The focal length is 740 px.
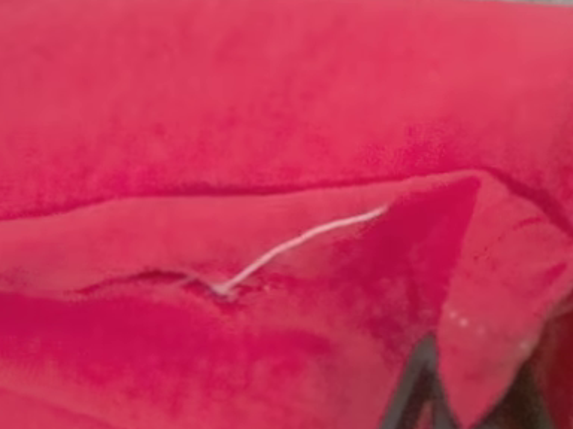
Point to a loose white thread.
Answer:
(263,264)

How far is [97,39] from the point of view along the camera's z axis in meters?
0.145

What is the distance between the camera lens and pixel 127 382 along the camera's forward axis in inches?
5.05

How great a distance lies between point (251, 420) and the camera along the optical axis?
118 mm

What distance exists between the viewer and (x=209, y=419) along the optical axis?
0.121 metres

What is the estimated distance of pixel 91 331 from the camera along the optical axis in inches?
5.23
